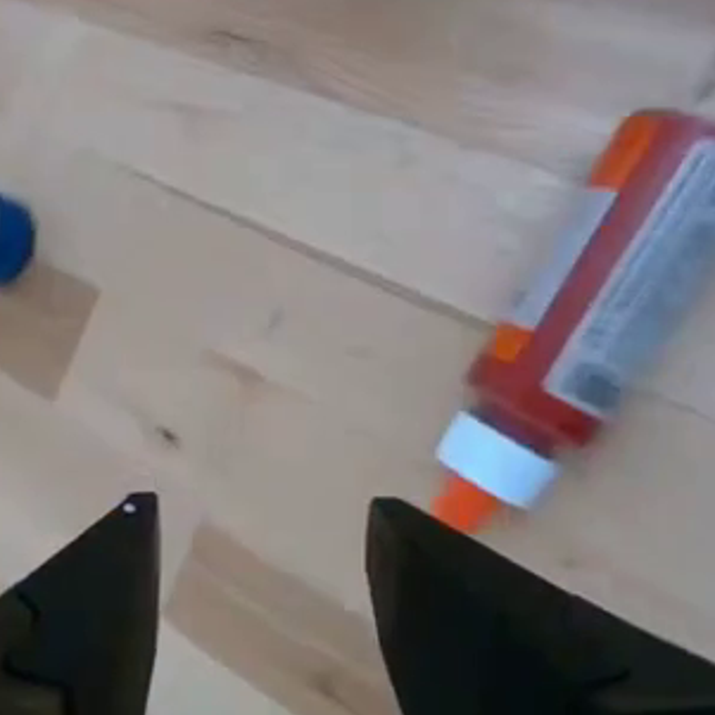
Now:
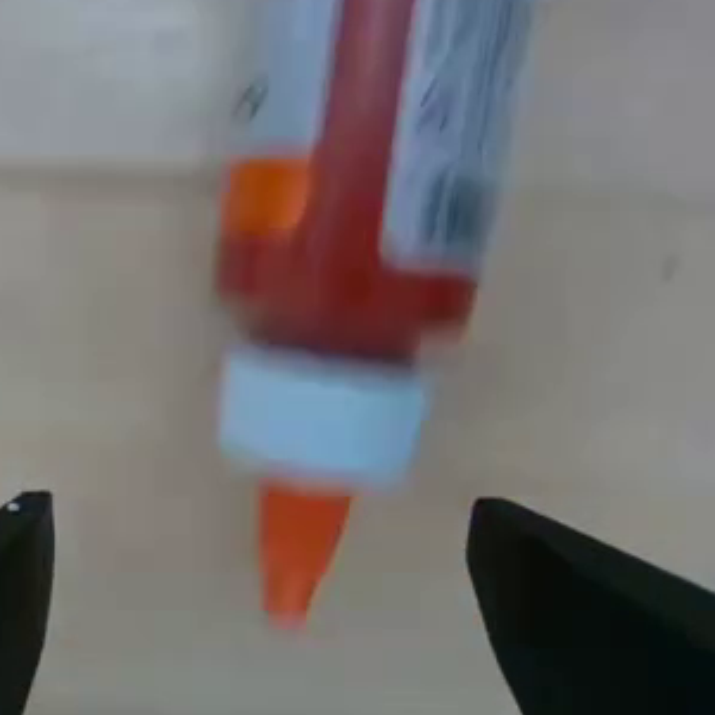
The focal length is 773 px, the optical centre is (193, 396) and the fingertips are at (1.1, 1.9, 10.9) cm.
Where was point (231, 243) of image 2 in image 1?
[481, 359]
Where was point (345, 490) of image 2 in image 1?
[494, 502]
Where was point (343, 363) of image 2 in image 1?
[511, 433]
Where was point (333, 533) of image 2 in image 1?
[480, 522]
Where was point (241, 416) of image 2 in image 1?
[451, 442]
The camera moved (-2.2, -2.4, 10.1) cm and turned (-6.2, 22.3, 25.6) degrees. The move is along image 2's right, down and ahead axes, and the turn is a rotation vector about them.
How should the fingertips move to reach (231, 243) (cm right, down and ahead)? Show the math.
In image 1: (481, 359)
Lens distortion: small
Without the rotation = (481, 359) rotated by (6.2, -22.3, -25.6) degrees = (119, 229)
Disparity in x = 119 - 231 = -112 px
Pixels from centre = 119 - 193 = -74 px
Depth = (focal length * move right - pixels from centre * move ahead) / disparity = (773 * (-2.2) - (-74) * 10.1) / (-112) = (-1700.6 - (-747.4)) / (-112) = -953.2 / (-112) = 8.5 cm
Right of the camera = (x - centre x) * depth / focal length = (231 - 193) * 8.5 / 773 = 0.4 cm
Down from the camera = (y - centre y) * depth / focal length = (243 - 396) * 8.5 / 773 = -1.7 cm
Offset = (right, down, depth) - fingertips = (0.4, -1.7, 8.5) - (1.1, 1.9, 10.9) = (-0.7, -3.6, -2.4) cm
Is that point where the fingertips would close? no
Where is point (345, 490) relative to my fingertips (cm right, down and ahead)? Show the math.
In image 1: (494, 502)
Lens distortion: small
Without the rotation = (494, 502) rotated by (6.2, -22.3, -25.6) degrees = (185, 349)
Disparity in x = 185 - 345 = -160 px
Pixels from centre = 185 - 193 = -8 px
Depth = (focal length * move right - pixels from centre * move ahead) / disparity = (773 * (-2.2) - (-8) * 10.1) / (-160) = (-1700.6 - (-80.8)) / (-160) = -1619.8 / (-160) = 10.1 cm
Right of the camera = (x - centre x) * depth / focal length = (345 - 193) * 10.1 / 773 = 2.0 cm
Down from the camera = (y - centre y) * depth / focal length = (490 - 396) * 10.1 / 773 = 1.2 cm
Offset = (right, down, depth) - fingertips = (2.0, 1.2, 10.1) - (1.1, 1.9, 10.9) = (0.9, -0.7, -0.8) cm
Is that point where the fingertips would close? yes
